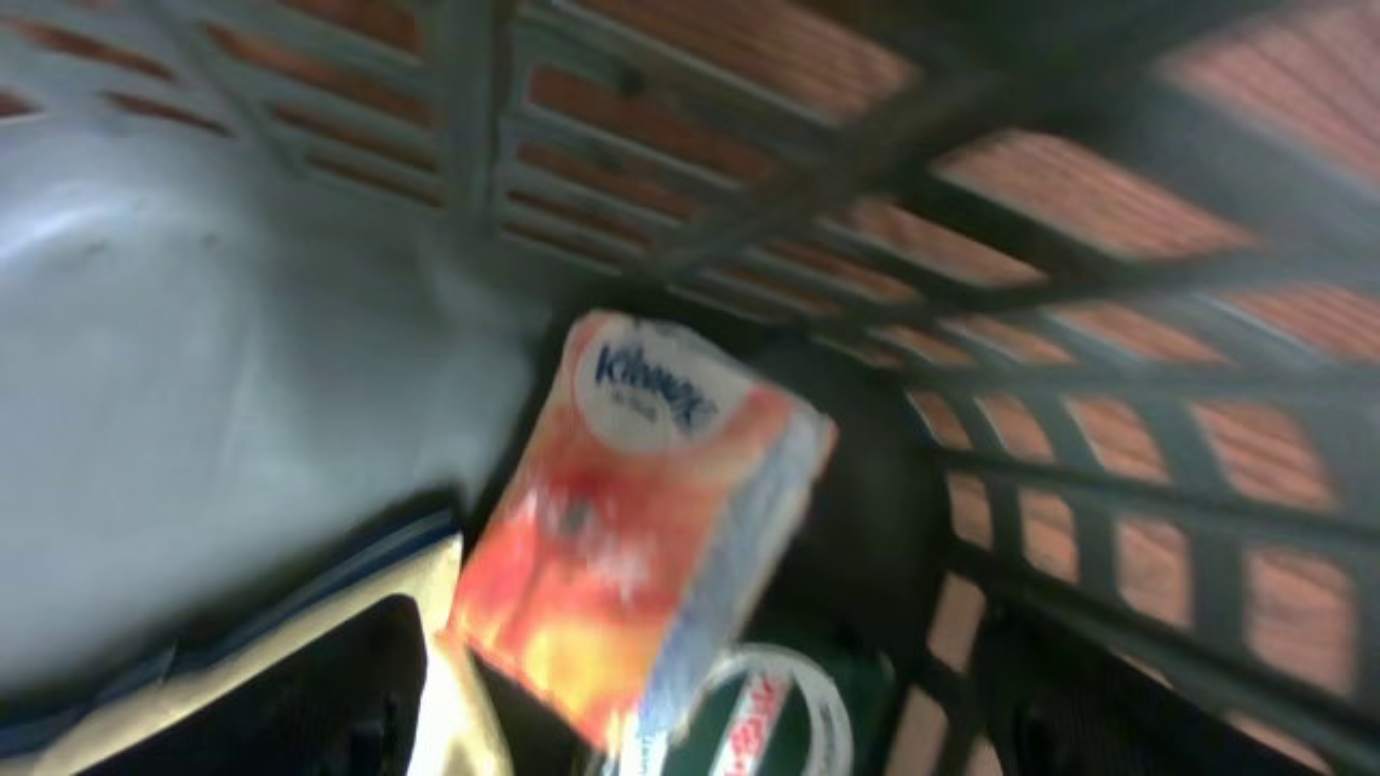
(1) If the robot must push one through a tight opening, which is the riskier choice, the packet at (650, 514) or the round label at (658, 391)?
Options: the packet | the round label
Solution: the packet
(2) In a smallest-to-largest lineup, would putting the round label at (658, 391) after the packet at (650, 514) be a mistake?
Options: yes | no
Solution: yes
